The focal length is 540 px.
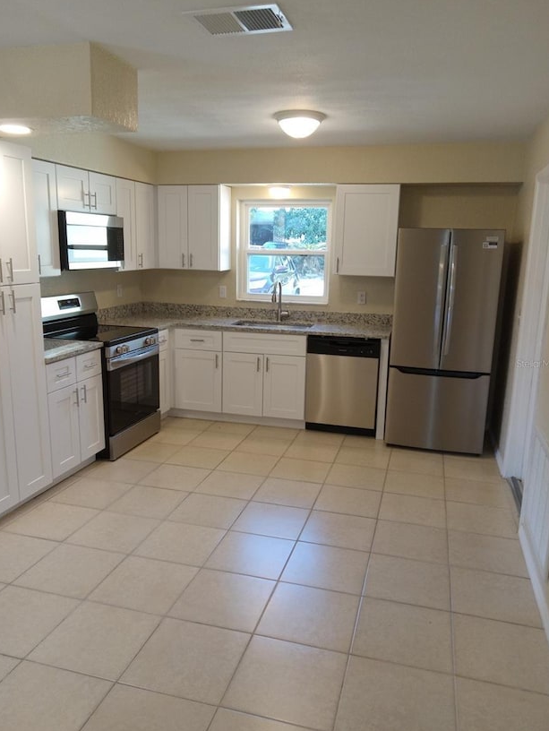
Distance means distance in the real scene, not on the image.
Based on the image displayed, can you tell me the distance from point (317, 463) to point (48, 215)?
255 cm

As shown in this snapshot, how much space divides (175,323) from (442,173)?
258 centimetres

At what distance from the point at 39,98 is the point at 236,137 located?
2041 mm

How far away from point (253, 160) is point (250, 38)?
2590 millimetres

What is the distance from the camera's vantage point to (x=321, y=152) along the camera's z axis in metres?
4.57

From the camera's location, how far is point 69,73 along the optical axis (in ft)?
7.82

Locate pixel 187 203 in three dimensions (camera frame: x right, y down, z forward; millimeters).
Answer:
(-799, -1487, 4951)

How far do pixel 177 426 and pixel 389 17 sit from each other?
11.8ft

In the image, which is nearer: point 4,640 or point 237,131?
point 4,640

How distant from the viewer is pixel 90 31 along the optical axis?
221 centimetres

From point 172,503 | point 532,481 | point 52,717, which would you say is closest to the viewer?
point 52,717

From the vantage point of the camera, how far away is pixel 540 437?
2663mm

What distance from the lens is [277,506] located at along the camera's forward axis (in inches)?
132

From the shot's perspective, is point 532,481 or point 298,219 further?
point 298,219

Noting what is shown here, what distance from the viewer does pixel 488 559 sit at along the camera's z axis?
2.80 metres

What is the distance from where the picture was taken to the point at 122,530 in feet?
9.86

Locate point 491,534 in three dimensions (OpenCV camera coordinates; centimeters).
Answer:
(123, 95, 305)

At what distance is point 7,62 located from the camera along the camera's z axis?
2458mm

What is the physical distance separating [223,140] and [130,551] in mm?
3202

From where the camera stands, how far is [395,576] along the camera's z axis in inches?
104

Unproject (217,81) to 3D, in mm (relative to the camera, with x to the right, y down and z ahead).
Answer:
(-297, -1475, 2791)

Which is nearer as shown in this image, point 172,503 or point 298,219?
point 172,503

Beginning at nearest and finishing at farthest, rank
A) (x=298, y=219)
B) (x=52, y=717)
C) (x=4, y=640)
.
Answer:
(x=52, y=717) < (x=4, y=640) < (x=298, y=219)
